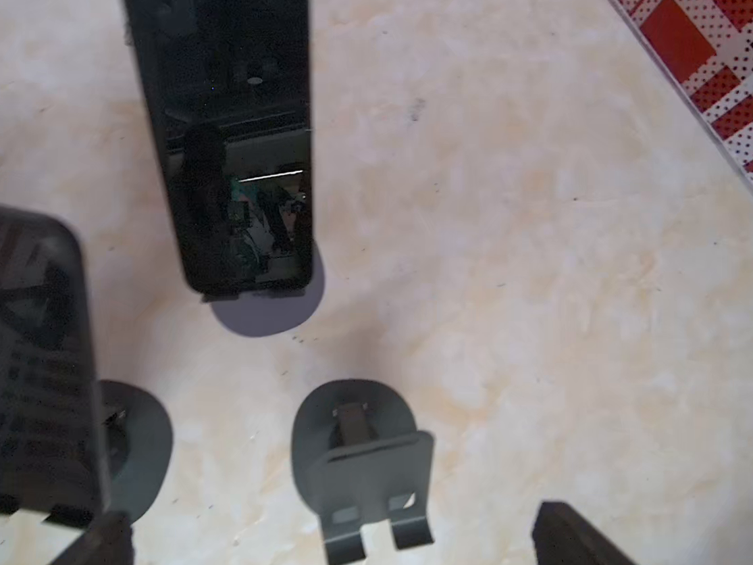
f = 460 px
Which lateral direction should the upright phone be displaced in so that it is horizontally centred in the frame, the camera remaining stationary?

Right.

Keeping the upright phone where it is, which way must the empty stand seen at [363, 472] be moved to reach it, right or left?

Left.

with the upright phone as reference, is the empty stand seen at [363, 472] up or down in the image

Down.

Is advancing the gripper 7.3 inches enough to take its fingertips past the empty stand seen at [363, 472]? Reply YES or NO.

YES.

